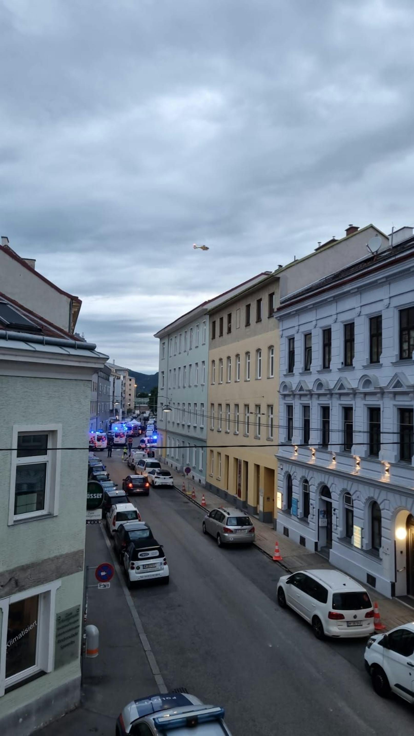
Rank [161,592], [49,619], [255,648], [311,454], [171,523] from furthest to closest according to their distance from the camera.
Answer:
[171,523], [311,454], [161,592], [255,648], [49,619]

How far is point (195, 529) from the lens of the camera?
1014 inches

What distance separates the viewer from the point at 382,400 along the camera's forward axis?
695 inches

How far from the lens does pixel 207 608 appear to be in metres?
15.7

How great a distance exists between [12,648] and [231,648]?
6.12m

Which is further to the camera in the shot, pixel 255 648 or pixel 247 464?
pixel 247 464

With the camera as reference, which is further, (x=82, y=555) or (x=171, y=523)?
(x=171, y=523)

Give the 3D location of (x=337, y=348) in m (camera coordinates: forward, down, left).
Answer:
(20.66, -0.82, -5.34)

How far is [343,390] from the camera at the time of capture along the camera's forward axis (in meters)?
19.9

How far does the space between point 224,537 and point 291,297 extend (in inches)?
476

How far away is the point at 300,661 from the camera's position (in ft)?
41.0

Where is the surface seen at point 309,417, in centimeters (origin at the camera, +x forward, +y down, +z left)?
(2283, 226, -467)

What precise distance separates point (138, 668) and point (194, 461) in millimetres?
31355

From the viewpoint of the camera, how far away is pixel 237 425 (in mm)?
33062

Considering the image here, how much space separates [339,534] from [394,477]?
4496 mm

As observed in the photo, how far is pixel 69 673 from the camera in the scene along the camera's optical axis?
1009 cm

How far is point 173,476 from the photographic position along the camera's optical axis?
147ft

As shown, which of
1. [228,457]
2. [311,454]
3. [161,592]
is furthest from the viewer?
[228,457]

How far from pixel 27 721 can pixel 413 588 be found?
1283 centimetres

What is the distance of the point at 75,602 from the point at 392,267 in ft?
45.9

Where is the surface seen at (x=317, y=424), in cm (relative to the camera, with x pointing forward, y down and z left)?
(2194, 245, -481)

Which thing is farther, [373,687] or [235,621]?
[235,621]

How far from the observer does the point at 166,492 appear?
37375 mm
